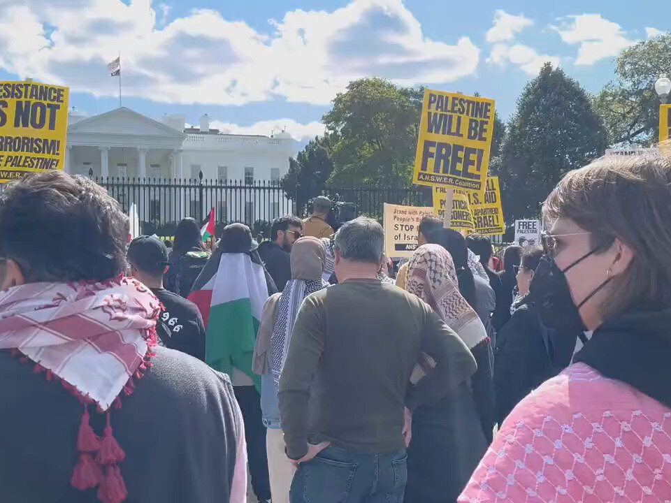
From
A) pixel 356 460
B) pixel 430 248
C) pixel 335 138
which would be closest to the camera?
pixel 356 460

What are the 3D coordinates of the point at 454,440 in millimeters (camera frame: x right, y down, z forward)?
(580, 922, 3735)

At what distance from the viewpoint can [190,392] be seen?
173 centimetres

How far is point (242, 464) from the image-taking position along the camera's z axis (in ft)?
6.34

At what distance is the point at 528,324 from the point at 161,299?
2027mm

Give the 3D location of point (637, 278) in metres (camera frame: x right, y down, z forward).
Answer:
(0.56, 0.05, 1.44)

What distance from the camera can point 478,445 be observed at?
3815mm

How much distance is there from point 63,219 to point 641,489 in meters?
1.25

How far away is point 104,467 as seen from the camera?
1.54 m

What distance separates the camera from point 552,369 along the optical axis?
367cm

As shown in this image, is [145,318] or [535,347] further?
[535,347]

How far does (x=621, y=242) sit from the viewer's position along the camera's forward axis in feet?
4.83

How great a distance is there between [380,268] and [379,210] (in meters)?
19.2

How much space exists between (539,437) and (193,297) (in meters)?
4.59

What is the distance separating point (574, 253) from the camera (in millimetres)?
1549

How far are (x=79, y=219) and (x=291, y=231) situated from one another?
6.00m

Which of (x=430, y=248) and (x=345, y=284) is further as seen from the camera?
(x=430, y=248)

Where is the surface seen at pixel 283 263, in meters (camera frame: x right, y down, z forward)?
(-0.49, 0.11, 7.19)

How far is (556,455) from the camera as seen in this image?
129 cm

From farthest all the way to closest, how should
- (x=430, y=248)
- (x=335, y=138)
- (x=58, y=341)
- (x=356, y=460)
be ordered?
(x=335, y=138) → (x=430, y=248) → (x=356, y=460) → (x=58, y=341)

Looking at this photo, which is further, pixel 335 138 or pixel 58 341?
pixel 335 138

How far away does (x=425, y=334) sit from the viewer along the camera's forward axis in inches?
140

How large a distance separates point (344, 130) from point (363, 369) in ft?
175
